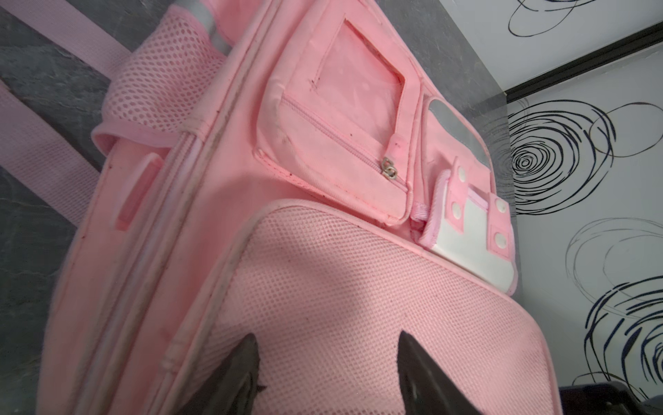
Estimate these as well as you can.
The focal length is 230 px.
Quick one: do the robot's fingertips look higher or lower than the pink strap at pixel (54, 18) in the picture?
The robot's fingertips are lower in the picture.
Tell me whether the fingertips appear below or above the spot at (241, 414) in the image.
In the image, the fingertips are above the spot at (241, 414).
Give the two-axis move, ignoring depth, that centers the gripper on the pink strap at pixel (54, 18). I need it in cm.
Jog 15.4cm left and 12.0cm up.
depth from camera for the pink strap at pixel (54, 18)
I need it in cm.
The depth is 13.1cm.
